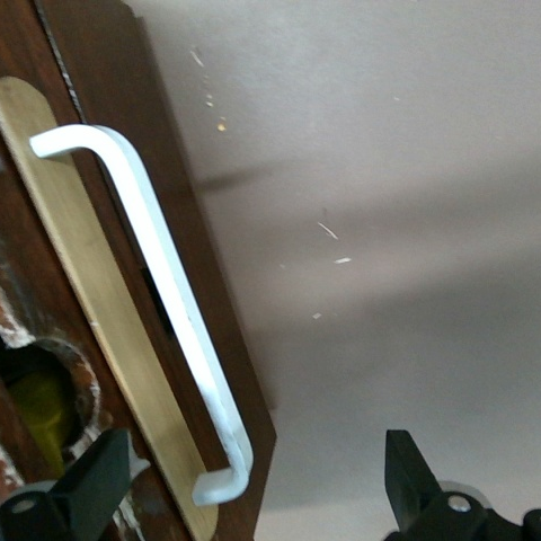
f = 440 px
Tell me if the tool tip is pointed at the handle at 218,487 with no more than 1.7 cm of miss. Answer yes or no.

No

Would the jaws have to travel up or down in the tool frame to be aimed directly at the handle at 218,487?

Shift down.

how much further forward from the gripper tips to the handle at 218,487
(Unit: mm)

Roughly 27 mm ahead of the tips.

